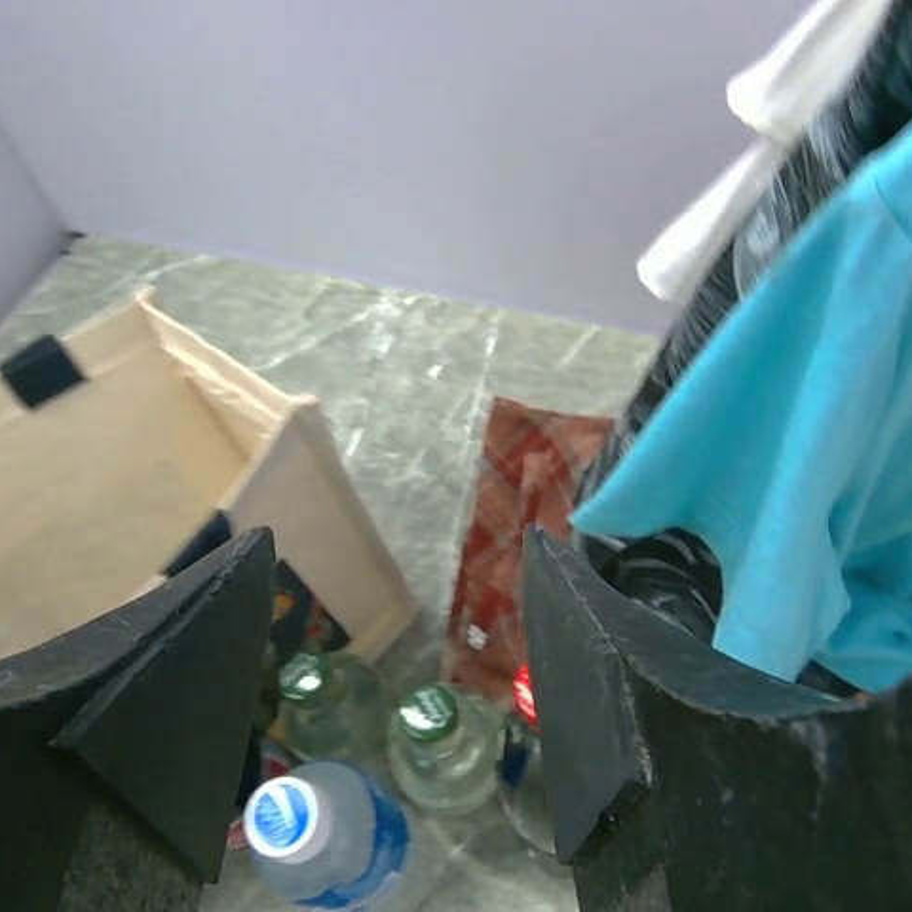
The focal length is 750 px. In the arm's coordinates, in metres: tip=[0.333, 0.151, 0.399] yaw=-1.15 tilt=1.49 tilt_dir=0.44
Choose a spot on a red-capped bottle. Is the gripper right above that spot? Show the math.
Red-capped bottle: at (523, 789)
Where the gripper would land: (505, 780)
Gap right in the picture ≈ 0.007 m
Gap up in the picture ≈ -0.003 m
Picture right, in the arm's axes = (cos(yaw), sin(yaw)) = (cos(-1.15), sin(-1.15)) = (0.408, -0.913)
Picture up, in the arm's axes = (-sin(yaw), cos(yaw)) = (0.913, 0.408)
Move = gap right × picture right + gap up × picture up = 0.007 × (0.408, -0.913) + (-0.003) × (0.913, 0.408) = (0.000, -0.008) m
Goal = tip + move = (0.333, 0.151) + (0.000, -0.008) = (0.333, 0.143) m
Length of the move = √(0.000² + (-0.008)²) = 0.008 m
Lined up (within 0.02 m)? 0.008 < 0.02, so yes
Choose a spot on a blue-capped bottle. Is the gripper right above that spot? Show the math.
Blue-capped bottle: at (333, 840)
Where the gripper would land: (505, 780)
Gap right in the picture ≈ -0.069 m
Gap up in the picture ≈ -0.026 m
Picture right, in the arm's axes = (cos(yaw), sin(yaw)) = (cos(-1.15), sin(-1.15)) = (0.408, -0.913)
Picture up, in the arm's axes = (-sin(yaw), cos(yaw)) = (0.913, 0.408)
Move = gap right × picture right + gap up × picture up = -0.069 × (0.408, -0.913) + (-0.026) × (0.913, 0.408) = (-0.052, 0.052) m
Goal = tip + move = (0.333, 0.151) + (-0.052, 0.052) = (0.281, 0.203) m
Length of the move = √((-0.052)² + 0.052²) = 0.074 m
Lined up (within 0.02 m)? 0.074 ≥ 0.02, so no
